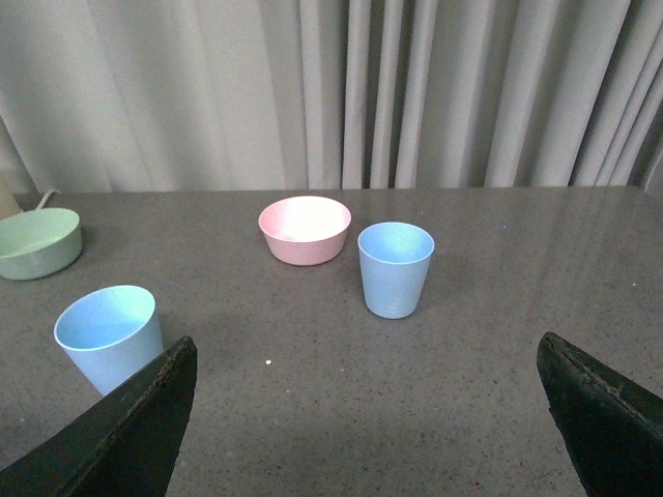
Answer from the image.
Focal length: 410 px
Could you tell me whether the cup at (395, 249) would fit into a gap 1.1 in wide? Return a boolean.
false

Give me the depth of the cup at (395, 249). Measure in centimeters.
~45.6 cm

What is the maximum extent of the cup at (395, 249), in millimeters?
~104 mm

